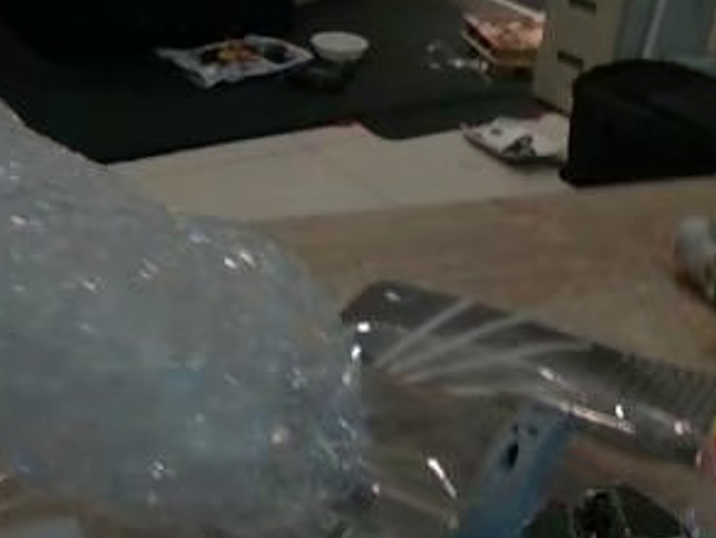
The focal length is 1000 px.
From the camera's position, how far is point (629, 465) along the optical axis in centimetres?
22.6

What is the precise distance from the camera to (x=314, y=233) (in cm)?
38.3

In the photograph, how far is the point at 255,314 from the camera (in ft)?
0.648

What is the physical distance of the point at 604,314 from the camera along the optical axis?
34.4cm

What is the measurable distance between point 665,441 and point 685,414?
0.41 inches

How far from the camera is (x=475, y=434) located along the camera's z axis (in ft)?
0.774

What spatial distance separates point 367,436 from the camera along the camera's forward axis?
0.730ft

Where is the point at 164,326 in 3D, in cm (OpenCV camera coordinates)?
(-3.4, 1.1, 18.1)

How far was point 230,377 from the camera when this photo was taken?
0.623 ft

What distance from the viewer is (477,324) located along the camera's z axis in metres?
0.275

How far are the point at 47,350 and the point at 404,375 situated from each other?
0.366 ft

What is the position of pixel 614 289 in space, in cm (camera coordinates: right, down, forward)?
(9.6, 0.8, 36.1)

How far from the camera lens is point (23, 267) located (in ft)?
0.548

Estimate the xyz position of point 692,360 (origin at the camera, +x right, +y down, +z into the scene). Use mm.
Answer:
(113, 31, 321)

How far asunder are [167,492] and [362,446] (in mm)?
51
